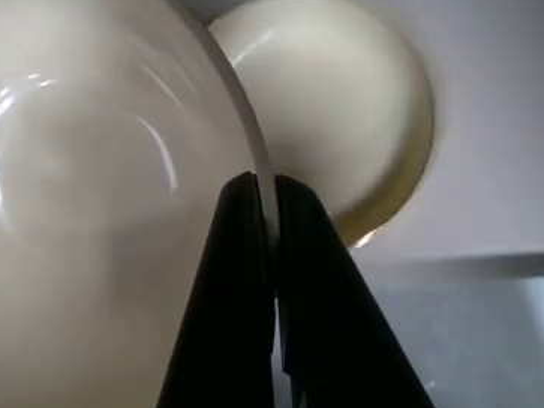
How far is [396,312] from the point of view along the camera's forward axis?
62.4cm

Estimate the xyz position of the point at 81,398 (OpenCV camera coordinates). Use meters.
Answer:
(-0.066, 0.068, 0.165)

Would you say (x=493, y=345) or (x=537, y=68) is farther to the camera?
(x=493, y=345)

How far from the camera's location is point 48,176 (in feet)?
0.59

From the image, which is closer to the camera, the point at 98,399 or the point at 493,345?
the point at 98,399

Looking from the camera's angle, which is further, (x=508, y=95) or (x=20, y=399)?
(x=508, y=95)

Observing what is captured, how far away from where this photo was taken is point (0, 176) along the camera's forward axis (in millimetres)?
182

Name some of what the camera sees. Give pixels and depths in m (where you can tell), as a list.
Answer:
- round dish (331,87)
- bowl (8,191): 0.183 m

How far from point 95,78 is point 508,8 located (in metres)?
0.20

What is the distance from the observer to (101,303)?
0.592 feet

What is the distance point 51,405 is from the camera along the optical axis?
0.540 ft

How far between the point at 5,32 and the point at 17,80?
0.02 m

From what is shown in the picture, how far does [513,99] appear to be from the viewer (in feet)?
0.79

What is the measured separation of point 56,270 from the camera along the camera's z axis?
0.603ft

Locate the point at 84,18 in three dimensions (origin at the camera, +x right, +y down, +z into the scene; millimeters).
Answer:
(-61, -60, 155)

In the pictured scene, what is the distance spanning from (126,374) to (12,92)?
111 millimetres

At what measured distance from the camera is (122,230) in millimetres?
179

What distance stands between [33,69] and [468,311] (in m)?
0.57
